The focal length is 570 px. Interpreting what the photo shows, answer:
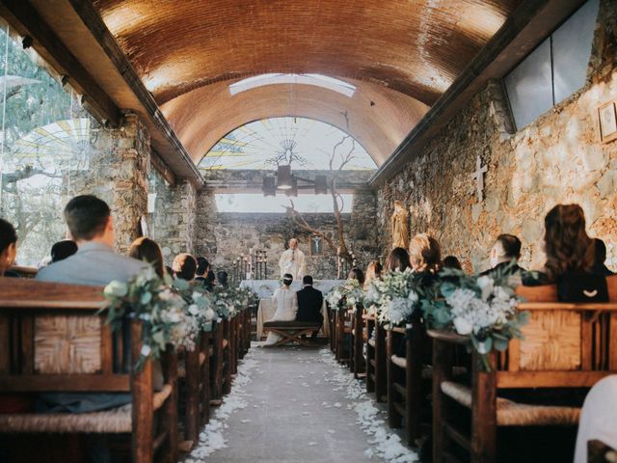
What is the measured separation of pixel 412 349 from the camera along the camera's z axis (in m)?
3.87

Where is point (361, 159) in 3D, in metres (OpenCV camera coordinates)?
(1.57, -2.15, 16.92)

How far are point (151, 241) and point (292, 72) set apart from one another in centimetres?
704

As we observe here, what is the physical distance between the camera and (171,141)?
33.8 ft

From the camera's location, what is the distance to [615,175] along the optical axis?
4.83 metres

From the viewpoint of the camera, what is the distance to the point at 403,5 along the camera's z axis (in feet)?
22.7

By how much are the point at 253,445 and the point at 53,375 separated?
177 cm

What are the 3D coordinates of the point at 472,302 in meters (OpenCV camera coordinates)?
(0.74, 0.32, 2.56)

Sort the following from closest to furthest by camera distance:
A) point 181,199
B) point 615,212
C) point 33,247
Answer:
point 615,212
point 33,247
point 181,199

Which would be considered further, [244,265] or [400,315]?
[244,265]

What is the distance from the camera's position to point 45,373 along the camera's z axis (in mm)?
2514

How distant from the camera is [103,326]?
8.16ft

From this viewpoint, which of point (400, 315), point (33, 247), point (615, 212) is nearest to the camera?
point (400, 315)

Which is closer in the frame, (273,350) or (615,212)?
(615,212)

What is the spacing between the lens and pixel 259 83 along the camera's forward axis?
13.9 metres

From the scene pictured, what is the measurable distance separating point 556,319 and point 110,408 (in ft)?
6.91

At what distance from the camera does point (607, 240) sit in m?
4.94

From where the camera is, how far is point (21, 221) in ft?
18.8

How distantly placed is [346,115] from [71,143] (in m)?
9.17

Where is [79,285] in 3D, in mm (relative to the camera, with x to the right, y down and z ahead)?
(-977, 233, 2416)

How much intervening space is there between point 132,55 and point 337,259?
10.3 meters

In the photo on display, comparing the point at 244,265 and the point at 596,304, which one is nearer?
the point at 596,304

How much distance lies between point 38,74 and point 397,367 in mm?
4700
